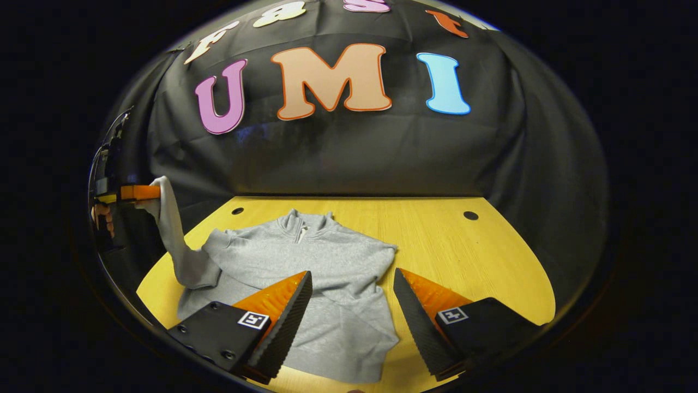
I need to know: is the cloth-walled booth located at (354, 152) over 34 cm from the camera? Return a boolean. Answer: true
The spot at (318, 269) is it farther from camera than the spot at (438, 124)? Return a boolean. Answer: false
What distance separates the spot at (473, 177) from the camera? Tell me briefly. Answer: The depth of the spot at (473, 177) is 54.8 cm.
the depth at the spot at (387, 283)? Answer in a sentence. Answer: The spot at (387, 283) has a depth from the camera of 30.9 cm.
depth from camera for the spot at (462, 275)
Answer in a sentence. Answer: Relative to the camera, the spot at (462, 275) sits at a depth of 28.8 cm.
Judging by depth only, is the spot at (243, 276) nearer to the viewer than the spot at (426, 111)? Return a boolean. Answer: true
How far do you reckon the cloth-walled booth located at (354, 152) is from the spot at (438, 124)? Answer in a sentence. Answer: The straight-line distance between the cloth-walled booth located at (354, 152) and the spot at (438, 124) is 30.7 cm.
